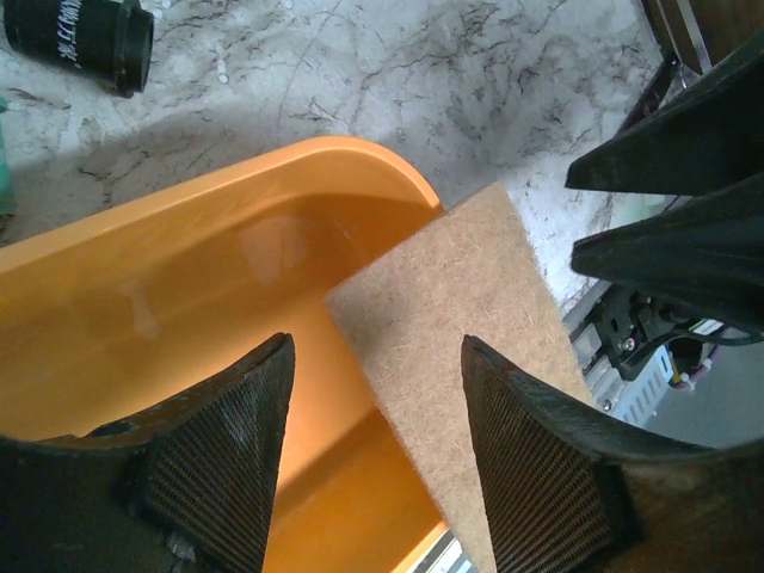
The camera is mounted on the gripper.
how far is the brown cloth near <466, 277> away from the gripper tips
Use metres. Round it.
About 0.06 m.

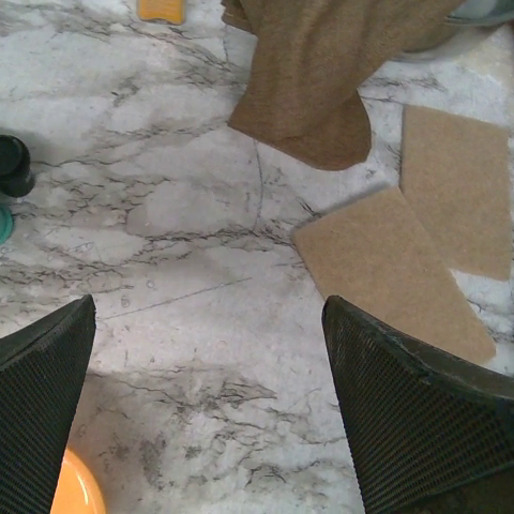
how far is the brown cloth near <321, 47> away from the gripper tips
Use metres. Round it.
About 0.21 m.

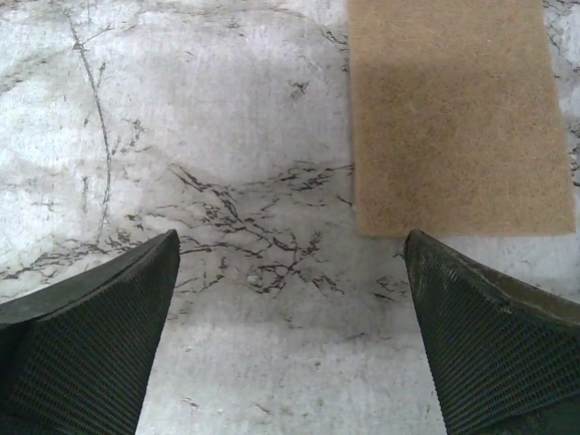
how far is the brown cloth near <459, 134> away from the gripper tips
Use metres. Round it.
About 0.10 m.

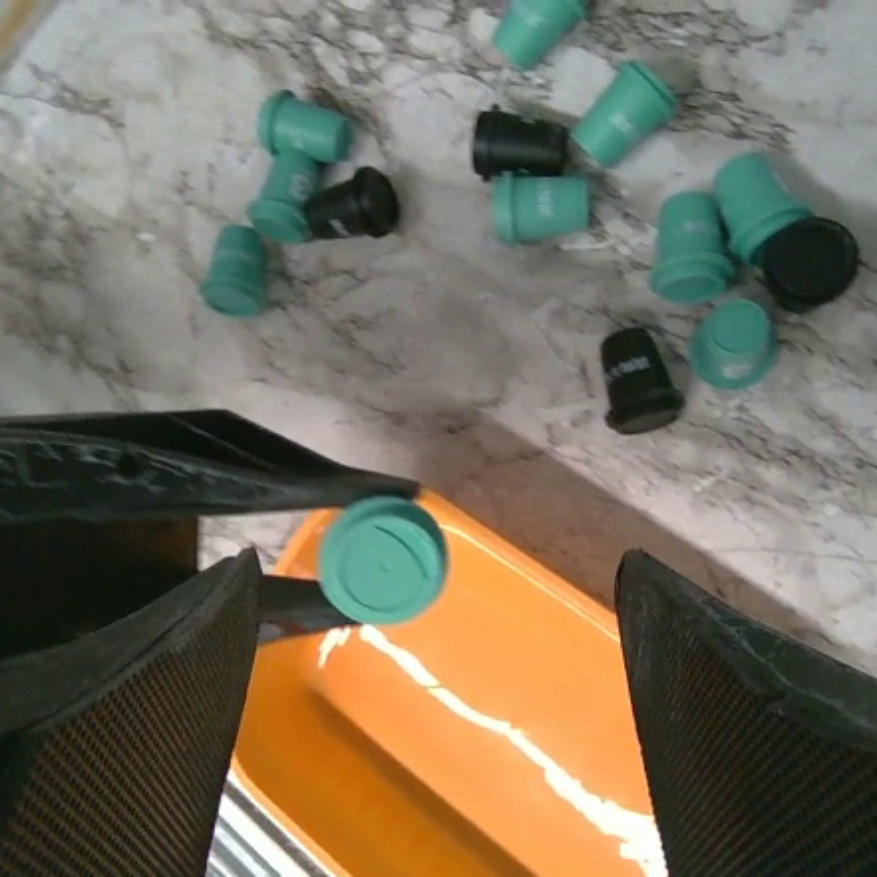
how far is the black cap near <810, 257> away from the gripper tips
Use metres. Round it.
About 0.24 m.

